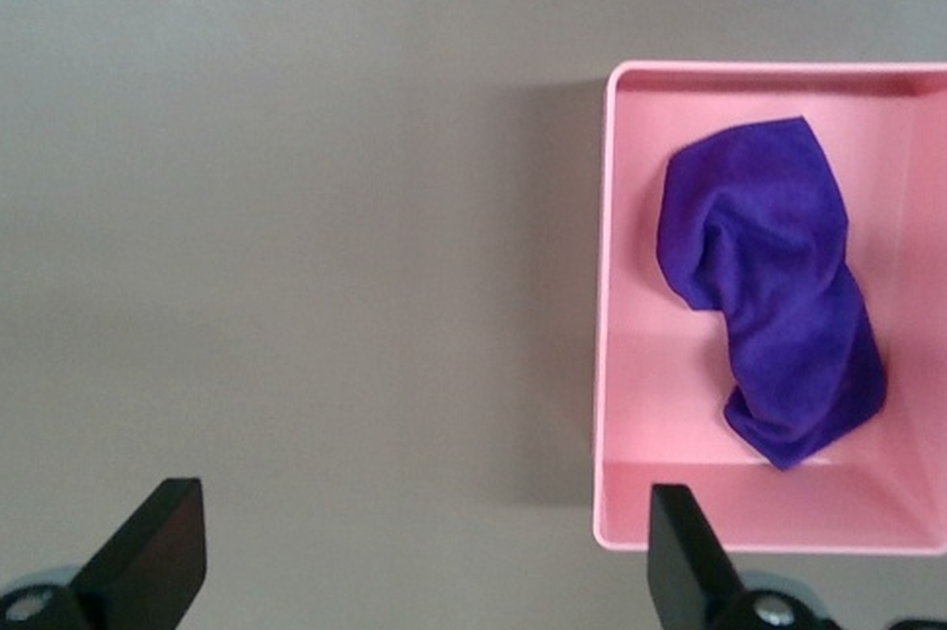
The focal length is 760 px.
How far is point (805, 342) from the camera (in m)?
0.551
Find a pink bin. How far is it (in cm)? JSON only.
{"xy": [916, 135], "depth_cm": 53.8}
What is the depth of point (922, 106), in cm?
53.1
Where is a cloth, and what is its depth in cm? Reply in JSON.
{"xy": [750, 221], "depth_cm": 52.9}
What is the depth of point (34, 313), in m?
0.593
